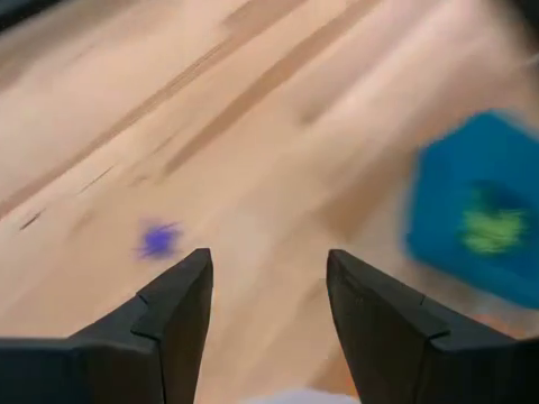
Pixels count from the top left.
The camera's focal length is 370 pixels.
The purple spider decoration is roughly 0.02m across.
